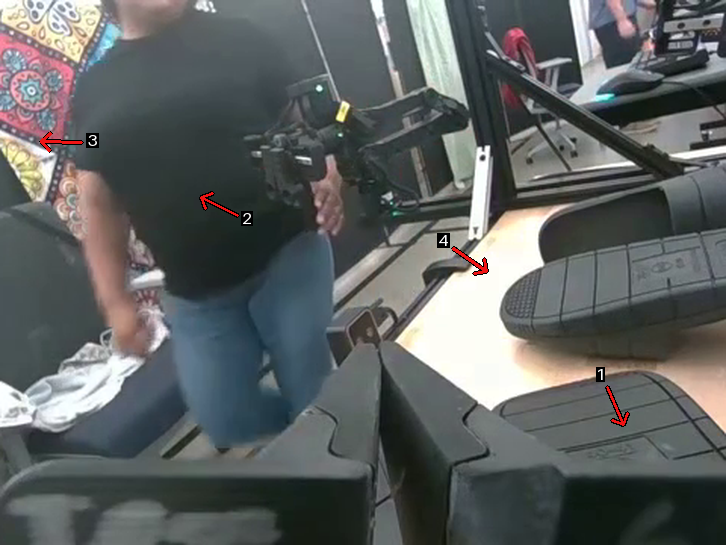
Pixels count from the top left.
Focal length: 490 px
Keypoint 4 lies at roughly 24.0 inches from the camera.
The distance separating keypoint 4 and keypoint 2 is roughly 17.4 inches.
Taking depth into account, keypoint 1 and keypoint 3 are 77.9 inches apart.
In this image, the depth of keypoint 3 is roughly 65.5 inches.
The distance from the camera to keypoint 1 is 9.7 inches.
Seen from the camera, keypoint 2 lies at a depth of 29.7 inches.
